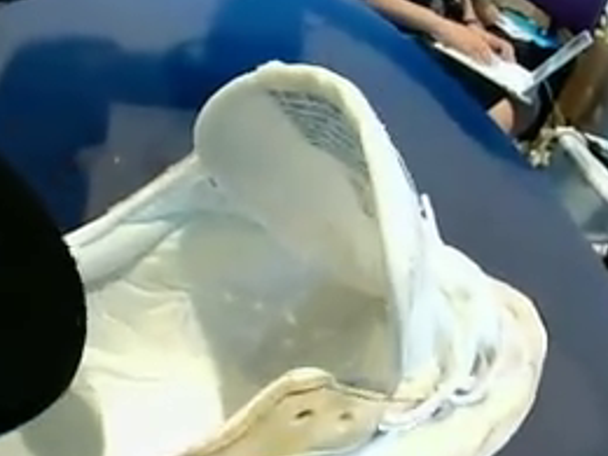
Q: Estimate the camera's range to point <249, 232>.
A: 6.1 inches
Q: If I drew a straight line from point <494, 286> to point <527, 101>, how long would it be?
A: 42.8 inches
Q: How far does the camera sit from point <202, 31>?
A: 18.8 inches
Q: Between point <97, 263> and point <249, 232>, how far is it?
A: 1.9 inches
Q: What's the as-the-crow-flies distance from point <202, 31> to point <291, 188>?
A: 16.1 inches
